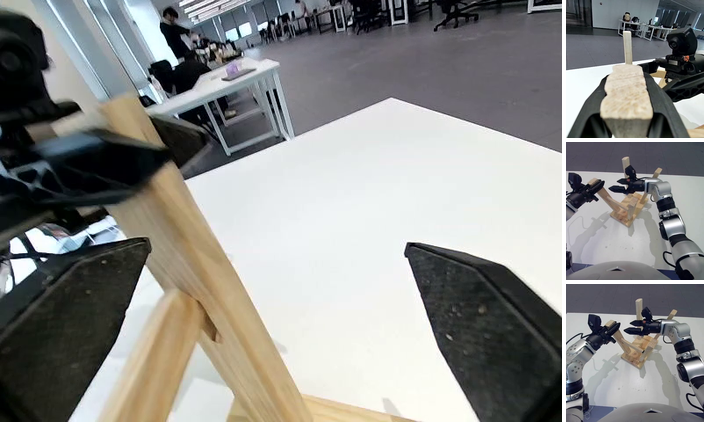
I need to know: is the held leg located at (189,255) over 5 centimetres from the camera? Answer yes or no. Yes
Which one is less deep in the scene, the spot at (454,266) or the spot at (372,301)? Answer in a sentence. Between the spot at (454,266) and the spot at (372,301), the one more in the foreground is the spot at (454,266).
Given 5.2 centimetres, is the spot at (43,219) nearer the camera than that? Answer yes or no. No
